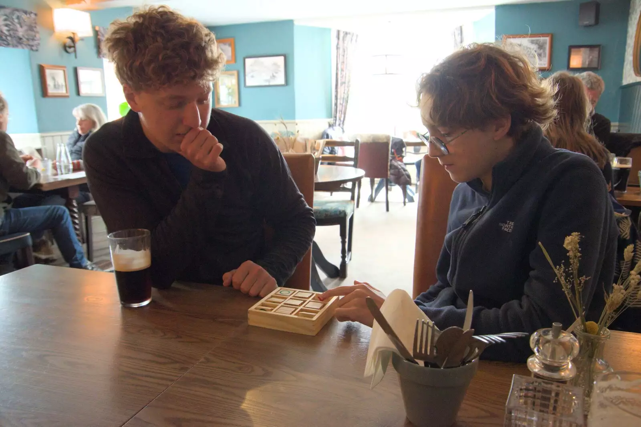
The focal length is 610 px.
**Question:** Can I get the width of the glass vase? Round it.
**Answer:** 6 cm.

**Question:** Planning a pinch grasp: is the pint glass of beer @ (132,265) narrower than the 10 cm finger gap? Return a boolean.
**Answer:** True

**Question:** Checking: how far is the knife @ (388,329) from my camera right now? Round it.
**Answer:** 84 cm.

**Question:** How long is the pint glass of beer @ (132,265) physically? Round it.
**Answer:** 16 cm.

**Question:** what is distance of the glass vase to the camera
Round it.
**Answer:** 85 cm.

